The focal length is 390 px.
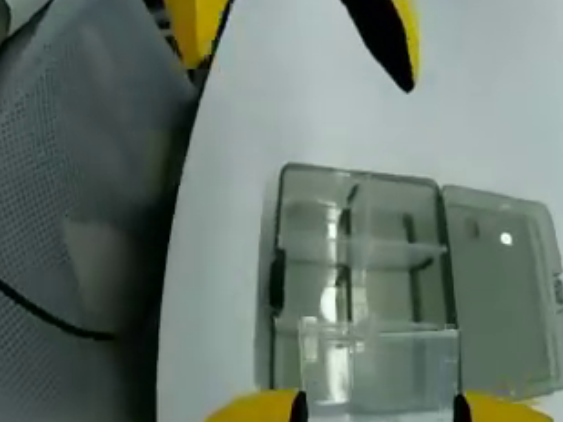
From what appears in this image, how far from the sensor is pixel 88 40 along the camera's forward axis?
0.222m

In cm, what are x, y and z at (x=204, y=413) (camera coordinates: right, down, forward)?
(-5.8, 13.3, 23.1)

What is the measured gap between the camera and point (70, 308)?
20.5 cm

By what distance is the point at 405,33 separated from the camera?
0.537ft

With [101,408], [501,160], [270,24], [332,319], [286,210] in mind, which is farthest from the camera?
[270,24]

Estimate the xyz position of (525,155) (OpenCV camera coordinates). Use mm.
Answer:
(252, -62, 343)

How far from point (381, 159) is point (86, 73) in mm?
248

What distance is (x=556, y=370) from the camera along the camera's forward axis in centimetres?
22.3

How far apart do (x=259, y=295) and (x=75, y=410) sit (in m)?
0.151

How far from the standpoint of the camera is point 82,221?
227 mm

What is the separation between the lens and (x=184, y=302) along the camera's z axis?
0.865 ft

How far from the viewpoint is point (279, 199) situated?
0.824ft

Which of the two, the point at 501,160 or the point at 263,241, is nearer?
the point at 263,241

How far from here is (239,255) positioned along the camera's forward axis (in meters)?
0.281

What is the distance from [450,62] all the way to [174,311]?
0.386 m

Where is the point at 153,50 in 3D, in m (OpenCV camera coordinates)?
(-0.110, -0.128, 0.285)

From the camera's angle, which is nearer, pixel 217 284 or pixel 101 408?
pixel 101 408

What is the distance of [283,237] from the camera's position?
0.780 feet

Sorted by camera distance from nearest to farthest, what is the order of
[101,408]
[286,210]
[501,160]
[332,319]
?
[101,408]
[332,319]
[286,210]
[501,160]

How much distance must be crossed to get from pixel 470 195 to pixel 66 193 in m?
0.289

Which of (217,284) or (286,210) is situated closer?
(217,284)

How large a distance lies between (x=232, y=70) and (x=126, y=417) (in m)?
0.309

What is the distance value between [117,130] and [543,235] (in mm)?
350
